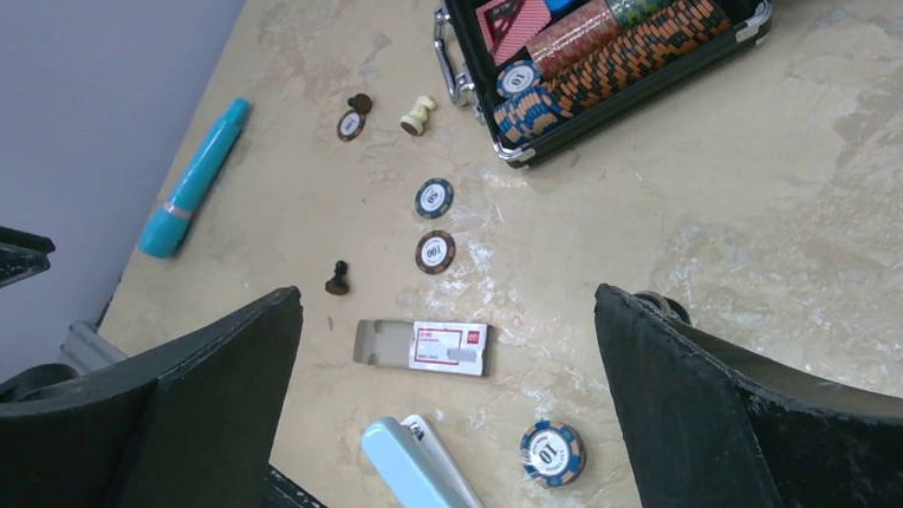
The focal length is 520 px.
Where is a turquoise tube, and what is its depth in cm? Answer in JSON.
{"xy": [166, 227], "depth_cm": 64.9}
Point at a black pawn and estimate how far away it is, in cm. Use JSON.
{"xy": [337, 286], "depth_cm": 48.1}
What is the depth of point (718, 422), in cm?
7.9
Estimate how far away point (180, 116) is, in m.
0.823
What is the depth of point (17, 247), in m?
0.374
